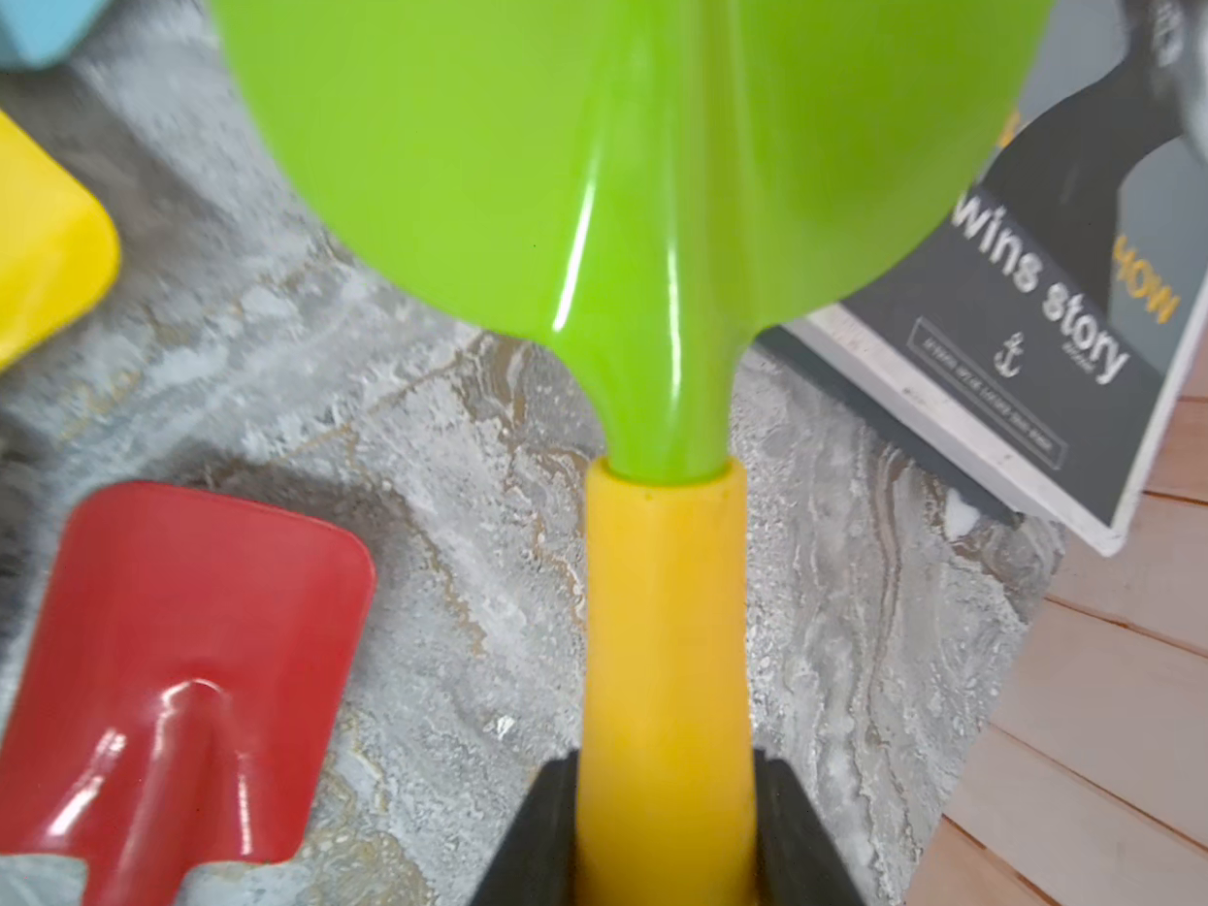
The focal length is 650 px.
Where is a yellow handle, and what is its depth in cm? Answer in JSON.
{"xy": [666, 881], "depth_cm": 6.4}
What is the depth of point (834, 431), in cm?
24.1
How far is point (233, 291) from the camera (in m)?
0.164
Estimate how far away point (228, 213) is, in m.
0.162
